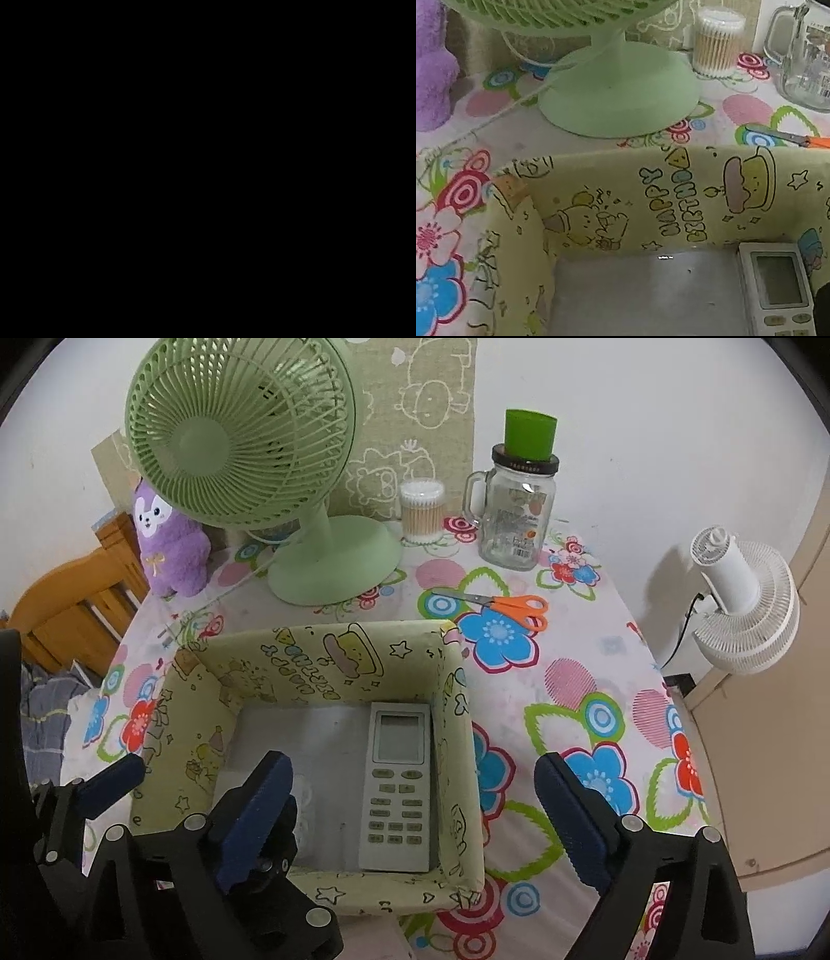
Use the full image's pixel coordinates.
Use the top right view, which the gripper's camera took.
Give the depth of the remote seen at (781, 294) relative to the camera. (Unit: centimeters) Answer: That's 18.5 centimeters.
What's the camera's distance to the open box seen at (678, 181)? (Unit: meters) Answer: 0.178 meters from the camera.
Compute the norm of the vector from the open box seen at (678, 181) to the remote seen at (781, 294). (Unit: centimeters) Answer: That's roughly 9.5 centimeters.
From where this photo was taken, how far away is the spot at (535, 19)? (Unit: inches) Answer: Somewhere near 8.9 inches.
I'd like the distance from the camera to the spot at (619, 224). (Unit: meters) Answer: That's 0.198 meters.
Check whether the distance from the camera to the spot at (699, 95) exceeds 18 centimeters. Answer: Yes
